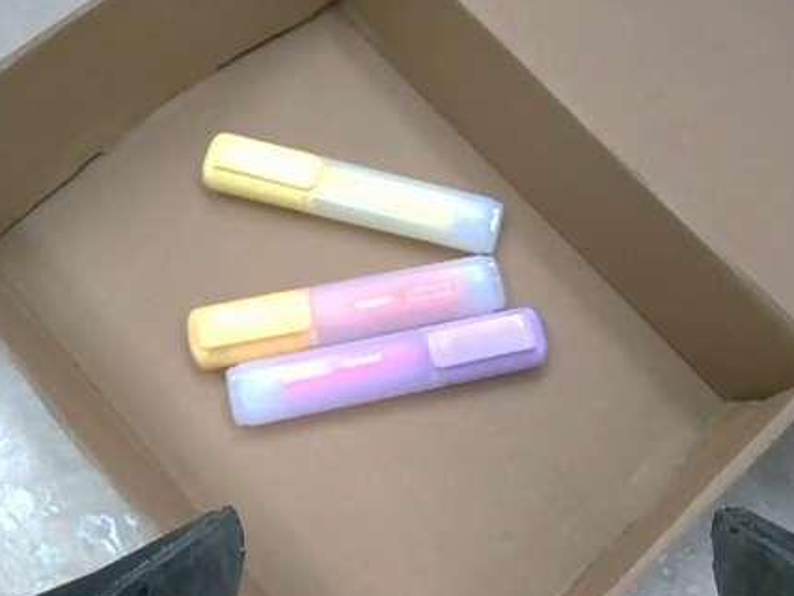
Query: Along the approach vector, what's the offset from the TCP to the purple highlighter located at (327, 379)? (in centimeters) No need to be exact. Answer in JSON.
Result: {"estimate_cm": 11}
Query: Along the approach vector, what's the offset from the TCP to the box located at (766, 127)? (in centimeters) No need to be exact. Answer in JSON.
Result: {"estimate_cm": 19}
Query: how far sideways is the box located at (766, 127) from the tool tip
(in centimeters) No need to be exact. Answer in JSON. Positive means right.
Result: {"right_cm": 11}
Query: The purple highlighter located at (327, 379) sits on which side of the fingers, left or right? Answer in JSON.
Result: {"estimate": "left"}
